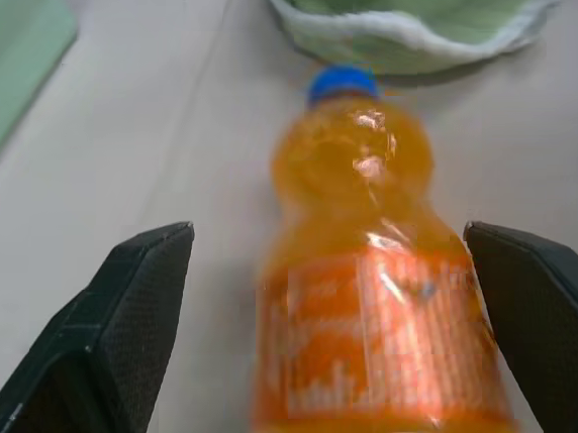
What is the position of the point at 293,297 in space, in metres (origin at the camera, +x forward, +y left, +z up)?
(0.088, -0.001, -0.018)

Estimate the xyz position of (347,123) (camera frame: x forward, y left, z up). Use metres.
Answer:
(0.111, -0.016, 0.026)

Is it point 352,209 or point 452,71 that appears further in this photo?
point 452,71

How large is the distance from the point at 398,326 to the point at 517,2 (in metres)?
0.139

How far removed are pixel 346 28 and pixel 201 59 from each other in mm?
99

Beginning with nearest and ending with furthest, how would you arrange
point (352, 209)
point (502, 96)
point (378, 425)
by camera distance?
point (378, 425) < point (352, 209) < point (502, 96)

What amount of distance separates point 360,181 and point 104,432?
0.076 metres

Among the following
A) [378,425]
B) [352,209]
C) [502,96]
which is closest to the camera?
[378,425]

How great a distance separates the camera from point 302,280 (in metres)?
0.087

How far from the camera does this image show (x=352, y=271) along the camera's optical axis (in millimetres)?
82

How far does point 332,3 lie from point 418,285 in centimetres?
14.5

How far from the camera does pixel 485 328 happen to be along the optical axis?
0.269ft

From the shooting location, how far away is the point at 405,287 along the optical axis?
0.080m

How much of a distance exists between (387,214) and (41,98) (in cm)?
29.8

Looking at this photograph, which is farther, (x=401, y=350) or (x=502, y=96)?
(x=502, y=96)

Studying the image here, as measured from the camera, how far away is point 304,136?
4.52 inches

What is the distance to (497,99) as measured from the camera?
0.138m

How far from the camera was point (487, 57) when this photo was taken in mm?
145

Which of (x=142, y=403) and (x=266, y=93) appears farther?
(x=266, y=93)

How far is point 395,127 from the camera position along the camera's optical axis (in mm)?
112

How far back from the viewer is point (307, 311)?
84mm

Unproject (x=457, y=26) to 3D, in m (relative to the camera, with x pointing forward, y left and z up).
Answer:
(0.152, -0.065, 0.074)

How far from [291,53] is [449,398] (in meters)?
0.165
